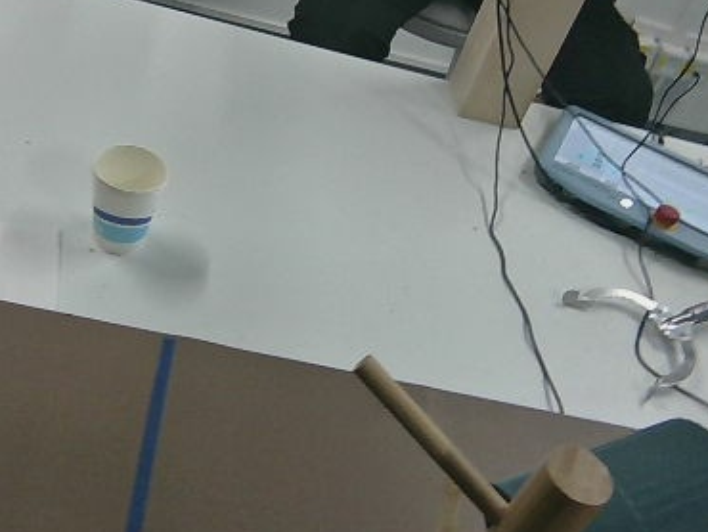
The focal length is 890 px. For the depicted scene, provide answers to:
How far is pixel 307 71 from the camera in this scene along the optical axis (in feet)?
4.032

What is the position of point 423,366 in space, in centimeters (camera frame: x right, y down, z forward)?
(6.8, 9.8, 89.0)

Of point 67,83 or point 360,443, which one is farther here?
point 67,83

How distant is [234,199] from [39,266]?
23.7 cm

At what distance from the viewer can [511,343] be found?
954 mm

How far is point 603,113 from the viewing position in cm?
139.1

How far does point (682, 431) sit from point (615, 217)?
79.4cm

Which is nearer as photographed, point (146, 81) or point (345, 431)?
point (345, 431)

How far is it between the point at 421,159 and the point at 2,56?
53.9 cm

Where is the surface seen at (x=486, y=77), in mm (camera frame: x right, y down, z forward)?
(184, -261, 1225)

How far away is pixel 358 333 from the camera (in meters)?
0.896

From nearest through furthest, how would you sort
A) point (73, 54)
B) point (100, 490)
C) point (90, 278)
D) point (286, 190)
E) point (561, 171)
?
1. point (100, 490)
2. point (90, 278)
3. point (286, 190)
4. point (73, 54)
5. point (561, 171)

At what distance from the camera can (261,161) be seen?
1.049 meters

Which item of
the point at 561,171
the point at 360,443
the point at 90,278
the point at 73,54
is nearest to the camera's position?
the point at 360,443

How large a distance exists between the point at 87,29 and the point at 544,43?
61.1 cm

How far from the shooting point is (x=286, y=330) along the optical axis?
872 mm

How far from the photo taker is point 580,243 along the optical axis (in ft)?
3.689

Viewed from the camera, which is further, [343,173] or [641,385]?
[343,173]

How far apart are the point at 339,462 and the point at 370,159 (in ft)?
1.786

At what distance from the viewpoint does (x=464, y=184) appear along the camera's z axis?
1.144 metres

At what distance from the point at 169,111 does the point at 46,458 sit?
58.5 cm

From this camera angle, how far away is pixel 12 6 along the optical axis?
112.6cm

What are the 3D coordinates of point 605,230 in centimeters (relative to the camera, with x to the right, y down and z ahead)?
(32.2, -4.6, 116.2)
